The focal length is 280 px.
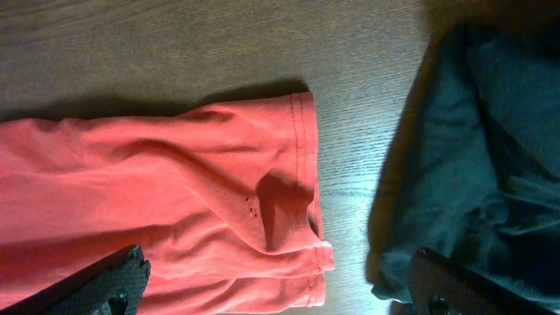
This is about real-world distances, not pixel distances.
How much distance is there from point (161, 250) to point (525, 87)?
0.264m

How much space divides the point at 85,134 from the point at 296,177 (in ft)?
0.473

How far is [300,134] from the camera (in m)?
0.194

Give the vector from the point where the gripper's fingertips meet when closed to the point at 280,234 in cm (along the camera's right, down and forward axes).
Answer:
(0.2, 2.2, 11.2)

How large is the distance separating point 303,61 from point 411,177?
114 millimetres

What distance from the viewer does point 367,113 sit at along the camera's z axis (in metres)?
0.206

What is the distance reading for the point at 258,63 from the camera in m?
0.187

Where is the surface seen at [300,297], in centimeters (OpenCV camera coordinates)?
(2.1, 12.7, 25.4)

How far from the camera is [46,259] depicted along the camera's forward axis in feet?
0.768

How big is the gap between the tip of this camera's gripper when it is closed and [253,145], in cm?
11.9

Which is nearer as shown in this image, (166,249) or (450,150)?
(450,150)

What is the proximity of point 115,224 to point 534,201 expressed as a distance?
1.017 feet

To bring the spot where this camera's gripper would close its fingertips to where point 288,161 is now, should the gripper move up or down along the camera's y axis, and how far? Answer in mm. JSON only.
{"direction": "up", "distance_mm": 31}

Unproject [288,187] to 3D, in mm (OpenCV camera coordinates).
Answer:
(8, 24, 218)

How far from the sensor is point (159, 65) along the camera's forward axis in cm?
18.5

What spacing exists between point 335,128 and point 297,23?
0.077 metres

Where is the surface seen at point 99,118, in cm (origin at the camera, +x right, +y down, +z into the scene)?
(-11.7, -2.5, 18.5)

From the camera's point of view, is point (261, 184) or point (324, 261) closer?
point (261, 184)

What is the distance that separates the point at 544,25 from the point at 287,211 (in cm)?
20.9

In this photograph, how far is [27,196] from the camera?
220 mm

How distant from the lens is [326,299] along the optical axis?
293 mm

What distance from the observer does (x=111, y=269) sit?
0.248ft

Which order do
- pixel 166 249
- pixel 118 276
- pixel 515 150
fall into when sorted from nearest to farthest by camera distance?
pixel 118 276
pixel 515 150
pixel 166 249

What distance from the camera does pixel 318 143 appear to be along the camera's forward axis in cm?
21.5

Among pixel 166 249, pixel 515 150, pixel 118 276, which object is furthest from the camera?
pixel 166 249

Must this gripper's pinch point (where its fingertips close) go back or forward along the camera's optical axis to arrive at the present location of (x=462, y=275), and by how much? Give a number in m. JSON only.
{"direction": "back", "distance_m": 0.023}

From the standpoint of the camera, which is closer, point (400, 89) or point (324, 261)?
point (400, 89)
